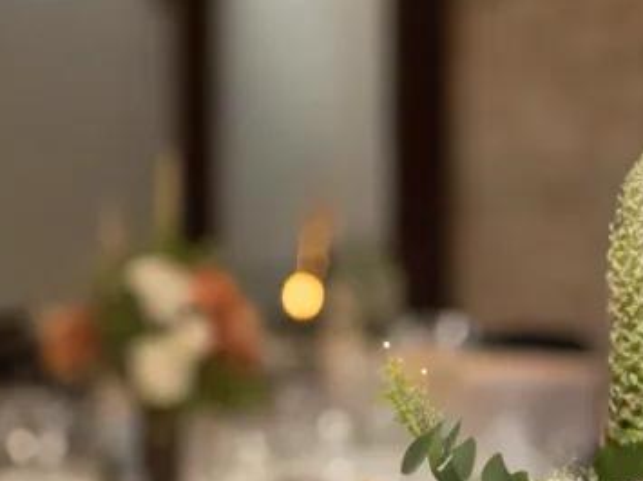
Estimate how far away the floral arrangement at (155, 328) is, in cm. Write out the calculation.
Edges: (43, 331), (266, 333)
True size ≈ 38.9 cm
Size in the image = √((266 − 43)² + (333 − 331)²) = 223 px
Focal length ≈ 3290 px
Distance from the camera = focal length × true size / size in the image = 3290 × 38.9 / 223 = 573.9 cm
